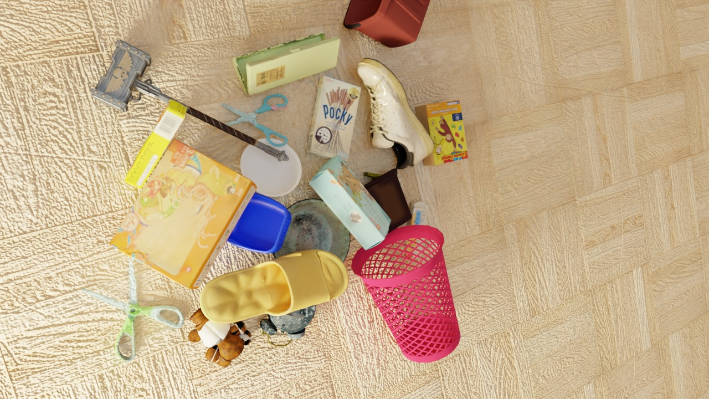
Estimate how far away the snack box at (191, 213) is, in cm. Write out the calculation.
Edge pixels: (215, 160), (152, 268)
Physical size across the view ≈ 20.2 cm
Apparent size = √((215 - 152)² + (268 - 160)²) = 125 px
Focal length ≈ 510 px
Distance = focal length × physical size / apparent size = 510 × 20.2 / 125 = 82.4 cm
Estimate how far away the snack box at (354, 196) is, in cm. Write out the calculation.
Edge pixels: (322, 165), (383, 240)
Physical size across the view ≈ 18.2 cm
Apparent size = √((383 - 322)² + (240 - 165)²) = 97 px
Distance = focal length × physical size / apparent size = 510 × 18.2 / 97 = 95.7 cm
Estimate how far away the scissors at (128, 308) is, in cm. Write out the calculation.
Edge pixels: (84, 289), (130, 361)
Physical size across the view ≈ 14.2 cm
Apparent size = √((130 - 84)² + (361 - 289)²) = 85 px
Distance = focal length × physical size / apparent size = 510 × 14.2 / 85 = 85.2 cm
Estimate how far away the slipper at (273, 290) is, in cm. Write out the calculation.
Edge pixels: (202, 310), (345, 266)
Physical size across the view ≈ 25.8 cm
Apparent size = √((345 - 202)² + (310 - 266)²) = 150 px
Distance = focal length × physical size / apparent size = 510 × 25.8 / 150 = 87.7 cm
